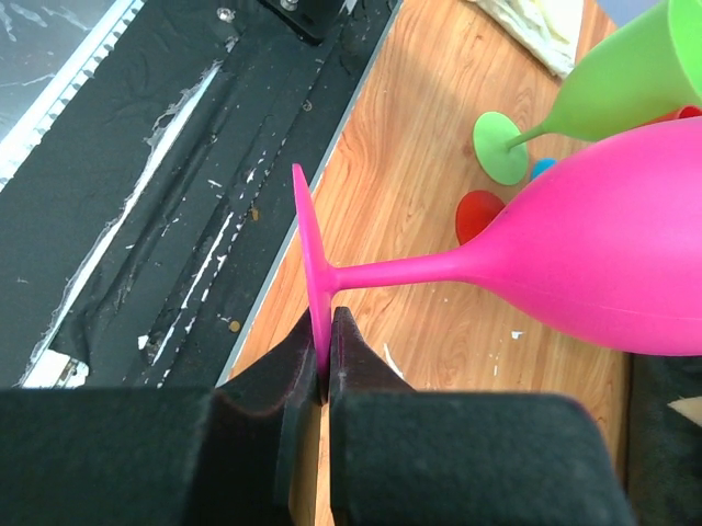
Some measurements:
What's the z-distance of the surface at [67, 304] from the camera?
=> ~8.7 in
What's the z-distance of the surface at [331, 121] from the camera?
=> ~13.5 in
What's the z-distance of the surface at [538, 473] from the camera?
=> ~1.2 in
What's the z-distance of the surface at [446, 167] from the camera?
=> ~14.7 in
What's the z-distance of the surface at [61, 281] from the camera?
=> ~8.7 in
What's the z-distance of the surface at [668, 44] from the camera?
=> ~10.0 in
